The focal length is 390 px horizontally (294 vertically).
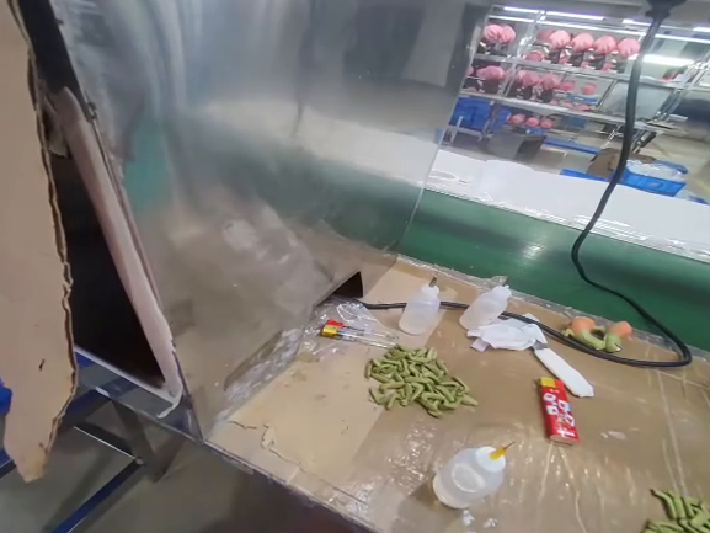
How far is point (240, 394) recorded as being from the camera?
1.036 feet

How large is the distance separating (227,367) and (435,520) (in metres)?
0.218

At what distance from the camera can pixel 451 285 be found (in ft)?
1.877

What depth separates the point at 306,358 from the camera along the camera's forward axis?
40.2 cm

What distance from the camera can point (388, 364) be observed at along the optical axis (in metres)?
0.399

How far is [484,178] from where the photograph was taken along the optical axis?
106.1cm

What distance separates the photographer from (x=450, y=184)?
38.12 inches

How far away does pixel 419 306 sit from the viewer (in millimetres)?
437

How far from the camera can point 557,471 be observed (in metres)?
0.333

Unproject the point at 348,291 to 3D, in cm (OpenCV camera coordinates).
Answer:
(-0.9, 4.3, 49.2)

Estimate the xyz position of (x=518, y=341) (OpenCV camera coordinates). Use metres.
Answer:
(0.196, 0.119, 0.462)

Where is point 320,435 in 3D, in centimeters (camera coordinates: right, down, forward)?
(-2.9, 19.4, 32.4)

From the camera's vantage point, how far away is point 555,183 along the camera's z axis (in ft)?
3.733
